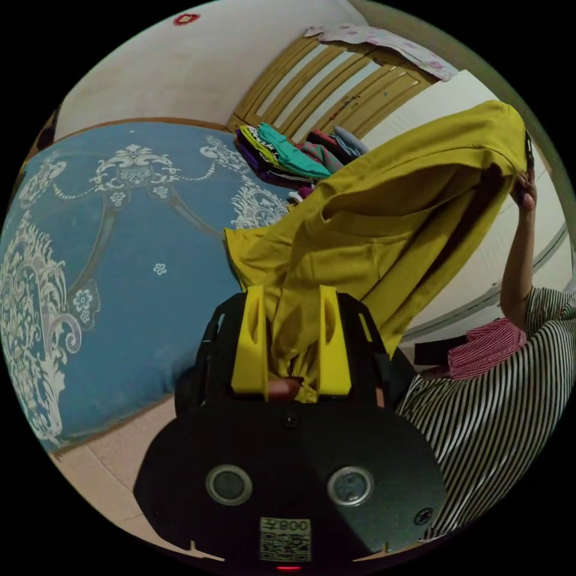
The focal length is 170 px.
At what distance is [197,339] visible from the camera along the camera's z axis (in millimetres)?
326

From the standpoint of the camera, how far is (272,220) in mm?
692
